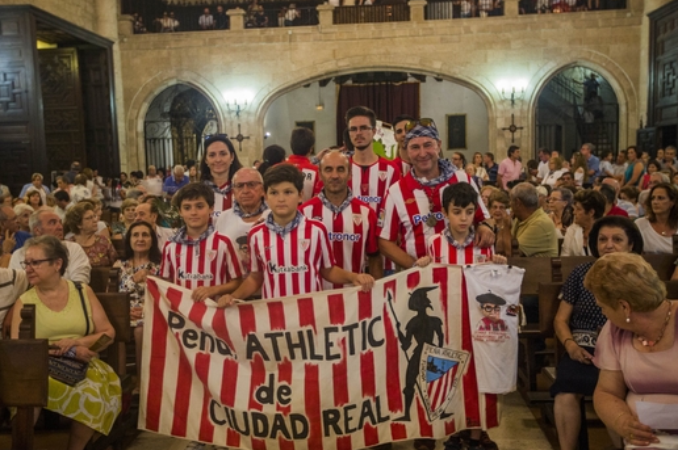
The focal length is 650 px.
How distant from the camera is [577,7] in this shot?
17281 mm

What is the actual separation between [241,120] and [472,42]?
658 centimetres

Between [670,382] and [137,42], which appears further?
[137,42]

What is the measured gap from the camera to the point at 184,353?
3.53 m

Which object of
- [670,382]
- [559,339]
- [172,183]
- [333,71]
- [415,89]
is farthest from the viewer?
[415,89]

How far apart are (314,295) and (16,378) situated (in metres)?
1.47

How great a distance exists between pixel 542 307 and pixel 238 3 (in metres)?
19.6

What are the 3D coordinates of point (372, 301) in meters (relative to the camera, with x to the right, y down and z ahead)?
(0.18, 0.41, 3.45)

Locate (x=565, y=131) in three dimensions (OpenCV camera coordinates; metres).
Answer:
(7.49, -3.08, 21.54)

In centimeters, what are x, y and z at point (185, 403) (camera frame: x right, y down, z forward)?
(-85, 99, 353)

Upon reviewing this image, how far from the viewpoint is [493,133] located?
692 inches

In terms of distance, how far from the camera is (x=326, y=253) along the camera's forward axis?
3551mm

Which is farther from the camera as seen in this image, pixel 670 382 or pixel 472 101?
pixel 472 101

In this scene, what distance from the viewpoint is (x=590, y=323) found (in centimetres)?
338

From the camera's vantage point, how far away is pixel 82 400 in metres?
3.32

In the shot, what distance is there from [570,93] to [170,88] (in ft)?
41.4

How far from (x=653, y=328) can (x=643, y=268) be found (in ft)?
0.79

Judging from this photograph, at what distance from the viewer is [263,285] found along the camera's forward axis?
3.60 meters

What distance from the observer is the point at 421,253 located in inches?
153

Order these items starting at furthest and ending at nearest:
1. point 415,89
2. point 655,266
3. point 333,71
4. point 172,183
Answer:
point 415,89, point 333,71, point 172,183, point 655,266

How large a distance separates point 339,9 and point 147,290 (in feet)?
50.8

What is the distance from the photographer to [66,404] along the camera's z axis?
3.28 meters

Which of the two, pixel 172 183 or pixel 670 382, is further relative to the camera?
pixel 172 183
